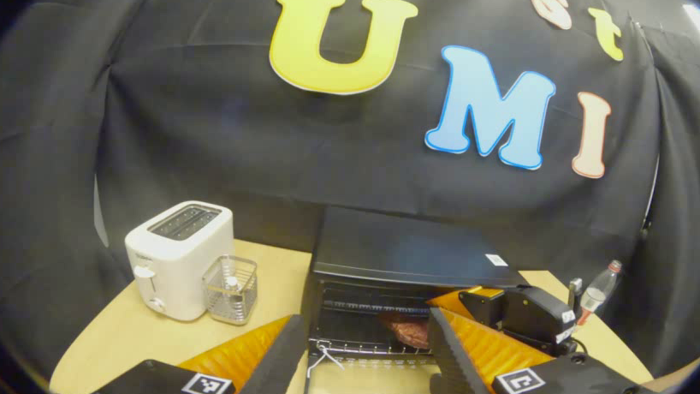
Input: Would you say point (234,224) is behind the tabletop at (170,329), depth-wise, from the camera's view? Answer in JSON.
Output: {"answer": true}
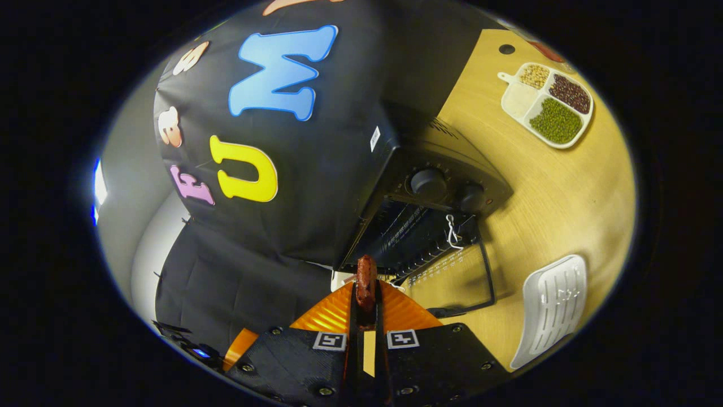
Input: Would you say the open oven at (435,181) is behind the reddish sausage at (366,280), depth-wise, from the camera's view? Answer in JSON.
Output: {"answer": true}
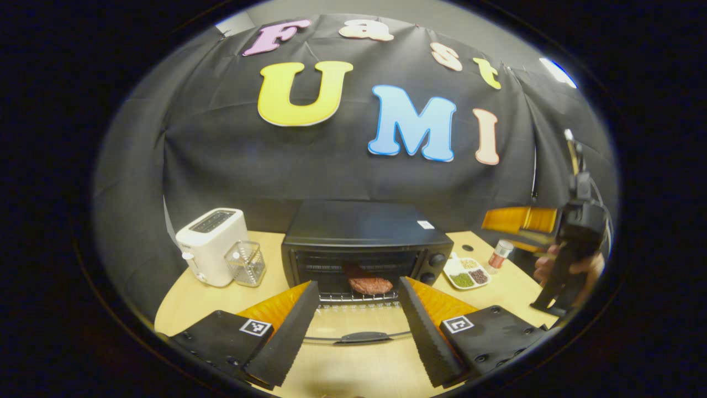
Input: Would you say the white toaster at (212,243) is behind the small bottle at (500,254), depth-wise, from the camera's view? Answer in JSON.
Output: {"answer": false}
